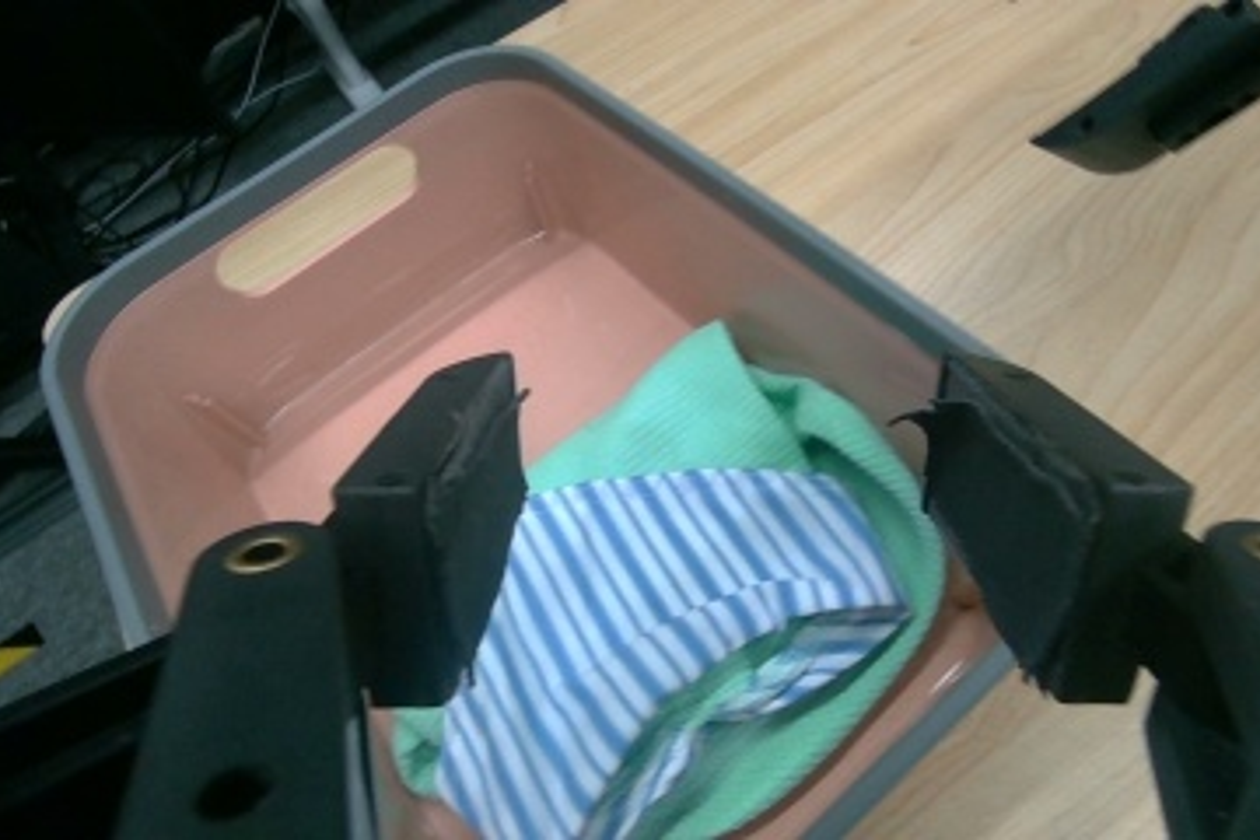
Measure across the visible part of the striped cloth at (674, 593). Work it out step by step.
True span ≈ 13.7 cm
Opposite edges: (439, 768), (827, 480)
Apparent span = √((827 - 439)² + (768 - 480)²) = 483 px
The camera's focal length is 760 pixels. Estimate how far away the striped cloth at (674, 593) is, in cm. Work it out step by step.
Distance = focal length · true span / apparent span = 760 · 13.7 / 483 = 21.6 cm
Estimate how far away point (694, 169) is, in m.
0.227
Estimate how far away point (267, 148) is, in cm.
155.9
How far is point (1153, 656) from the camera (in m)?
0.072
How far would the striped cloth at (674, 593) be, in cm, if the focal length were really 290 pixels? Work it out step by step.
Distance = focal length · true span / apparent span = 290 · 13.7 / 483 = 8.2 cm
